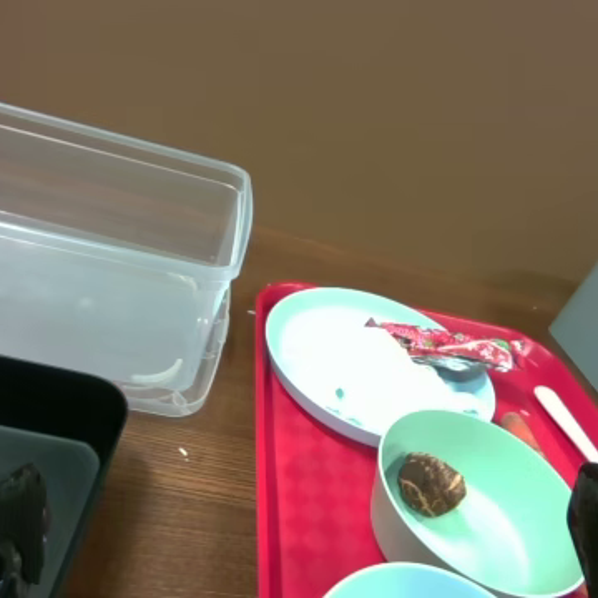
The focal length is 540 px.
- In the direction the fingers point, how far is the red tray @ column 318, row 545 ahead of the jaws, in centimeters? Reply in plain English.
- The approach depth from the fingertips to the red tray is about 12.7 cm.
- The gripper should point straight at the red tray. How far must it move in each in-plane direction, in centimeters? Reply in plain English.
- To line the gripper up with the red tray, it should move 0.3 cm to the right and 16.9 cm down.
